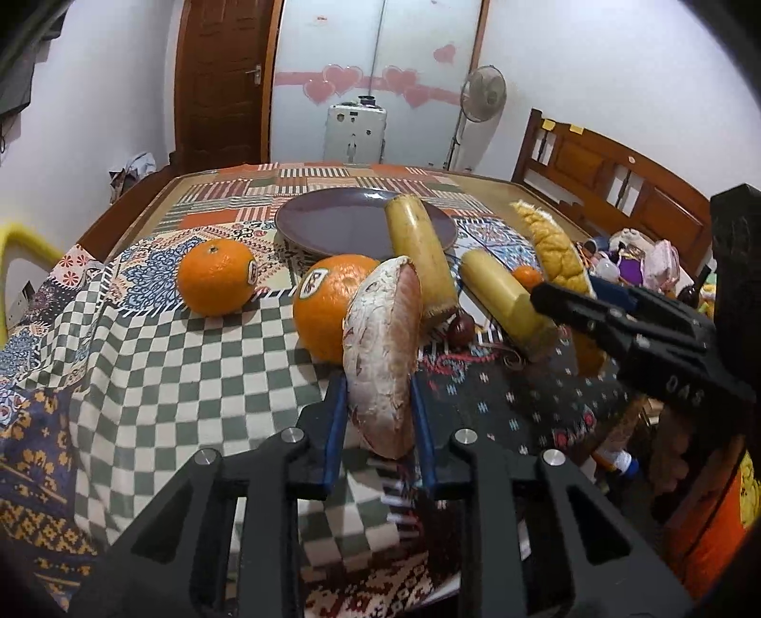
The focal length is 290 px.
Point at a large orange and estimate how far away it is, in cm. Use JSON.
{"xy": [323, 294], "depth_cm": 15.2}
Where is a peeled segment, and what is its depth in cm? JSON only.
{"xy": [381, 324], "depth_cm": 11.8}
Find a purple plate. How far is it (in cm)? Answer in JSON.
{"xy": [342, 219], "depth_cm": 32.6}
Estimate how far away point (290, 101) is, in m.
1.603
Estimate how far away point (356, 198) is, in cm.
36.8
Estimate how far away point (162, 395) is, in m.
0.137
